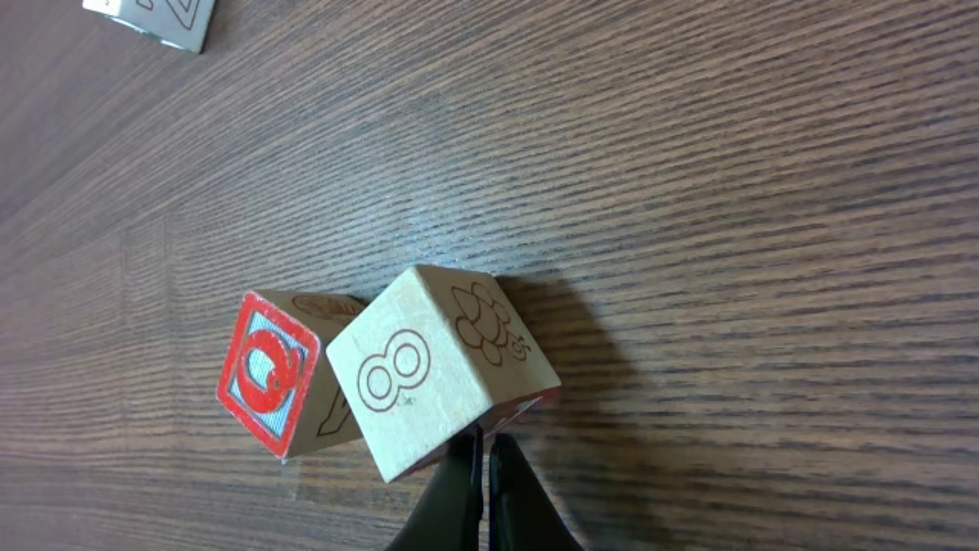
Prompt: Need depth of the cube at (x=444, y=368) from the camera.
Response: Close to 0.086 meters.

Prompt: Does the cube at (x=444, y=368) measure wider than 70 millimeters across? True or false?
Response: false

